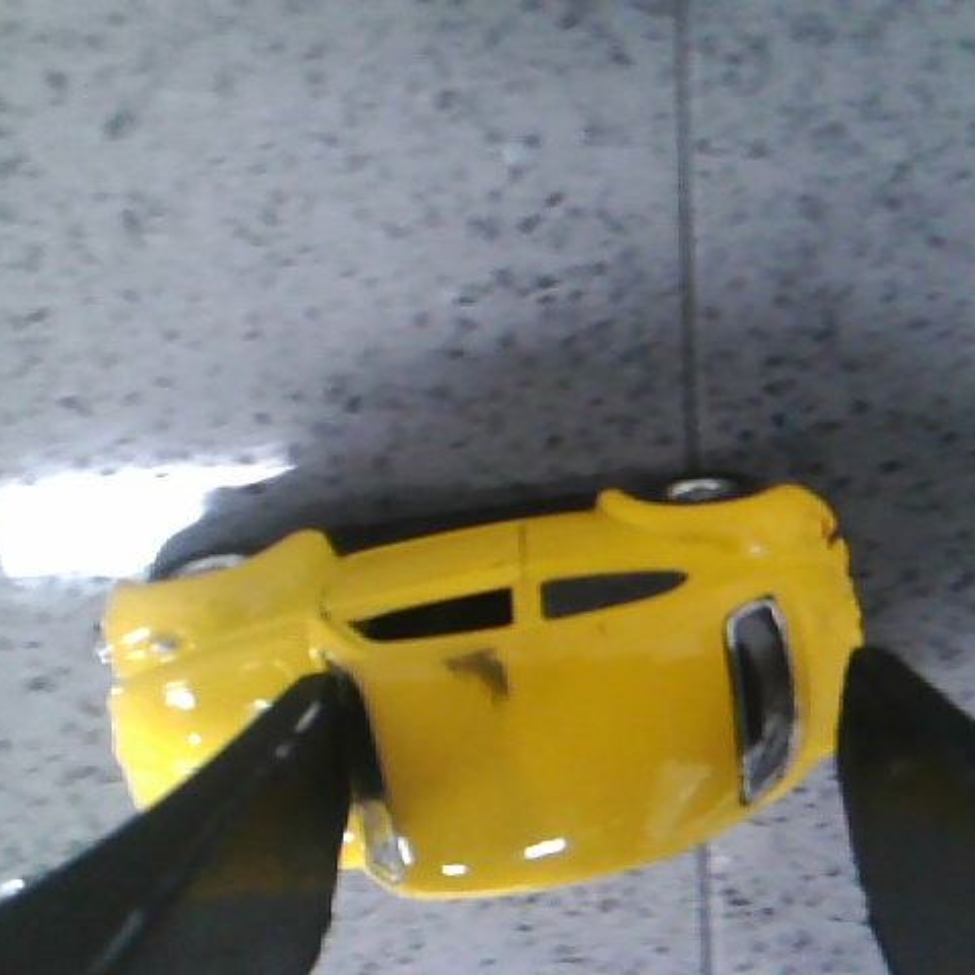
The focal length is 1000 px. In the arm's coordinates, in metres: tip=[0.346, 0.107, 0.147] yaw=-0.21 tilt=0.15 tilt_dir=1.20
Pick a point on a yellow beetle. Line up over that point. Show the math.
Yellow beetle: at (598, 681)
Where the gripper would land: (610, 738)
Gap right in the picture ≈ -0.001 m
Gap up in the picture ≈ 0.008 m
Picture right, in the arm's axes = (cos(yaw), sin(yaw)) = (cos(-0.21), sin(-0.21)) = (0.978, -0.208)
Picture up, in the arm's axes = (-sin(yaw), cos(yaw)) = (0.208, 0.978)
Move = gap right · picture right + gap up · picture up = -0.001 · (0.978, -0.208) + 0.008 · (0.208, 0.978) = (0.001, 0.008) m
Goal = tip + move = (0.346, 0.107) + (0.001, 0.008) = (0.347, 0.115) m
Length of the move = √(0.001² + 0.008²) = 0.008 m
Lined up before moving (within 0.02 m)? 0.008 < 0.02, so yes
